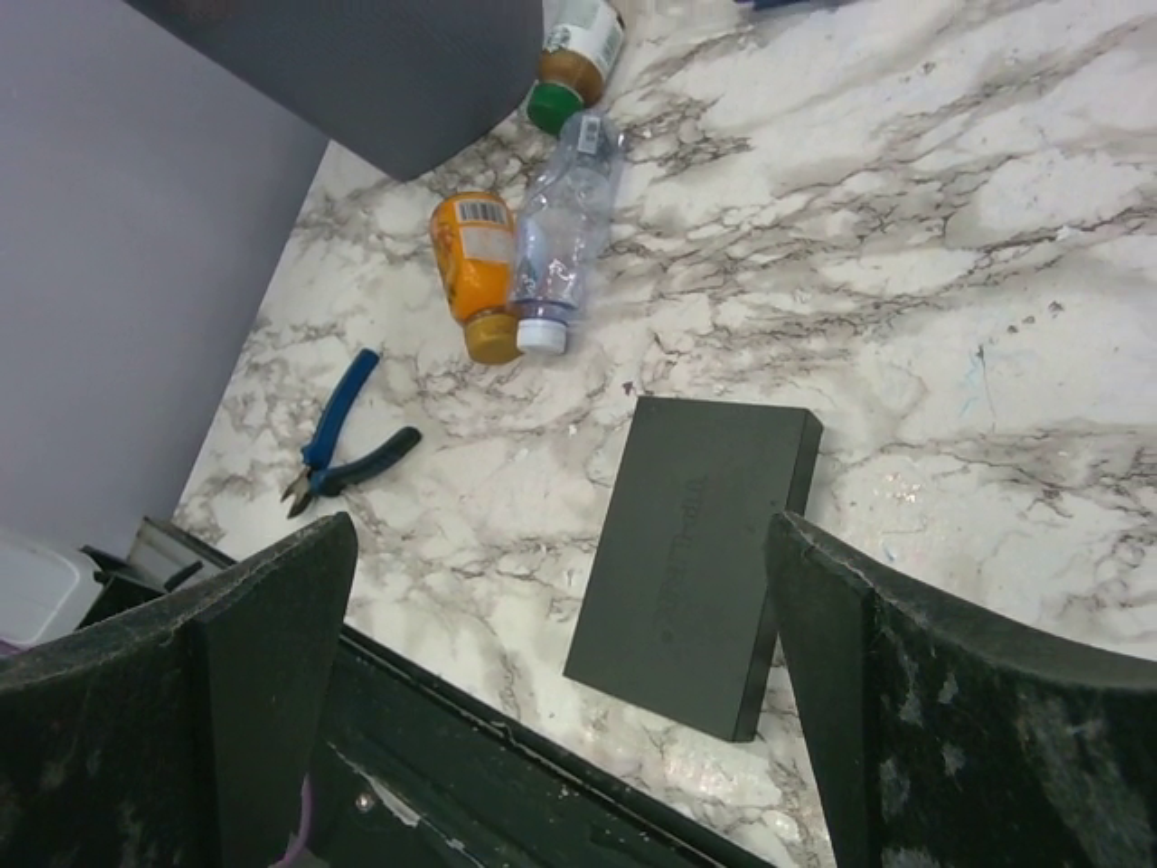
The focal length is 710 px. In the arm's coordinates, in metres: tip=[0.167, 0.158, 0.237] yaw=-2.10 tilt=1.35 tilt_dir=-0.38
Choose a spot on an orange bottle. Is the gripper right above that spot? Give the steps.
Orange bottle: at (472, 225)
Where the gripper would land: (856, 654)
Gap right in the image ≈ -0.191 m
Gap up in the image ≈ 0.297 m
Image right, in the arm's axes = (cos(yaw), sin(yaw)) = (cos(-2.10), sin(-2.10)) = (-0.505, -0.863)
Image up, in the arm's axes = (-sin(yaw), cos(yaw)) = (0.863, -0.505)
Move = gap right × image right + gap up × image up = -0.191 × (-0.505, -0.863) + 0.297 × (0.863, -0.505) = (0.353, 0.015) m
Target = tip + move = (0.167, 0.158) + (0.353, 0.015) = (0.520, 0.173) m
Length of the move = √(0.353² + 0.015²) = 0.353 m
Lined up (within 0.02 m)? 0.353 ≥ 0.02, so no
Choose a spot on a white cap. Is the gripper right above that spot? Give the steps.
White cap: at (539, 335)
Where the gripper would land: (856, 654)
Gap right in the image ≈ -0.155 m
Gap up in the image ≈ 0.209 m
Image right, in the arm's axes = (cos(yaw), sin(yaw)) = (cos(-2.10), sin(-2.10)) = (-0.505, -0.863)
Image up, in the arm's axes = (-sin(yaw), cos(yaw)) = (0.863, -0.505)
Move = gap right × image right + gap up × image up = -0.155 × (-0.505, -0.863) + 0.209 × (0.863, -0.505) = (0.259, 0.028) m
Target = tip + move = (0.167, 0.158) + (0.259, 0.028) = (0.426, 0.186) m
Length of the move = √(0.259² + 0.028²) = 0.261 m
Lined up (within 0.02 m)? 0.261 ≥ 0.02, so no
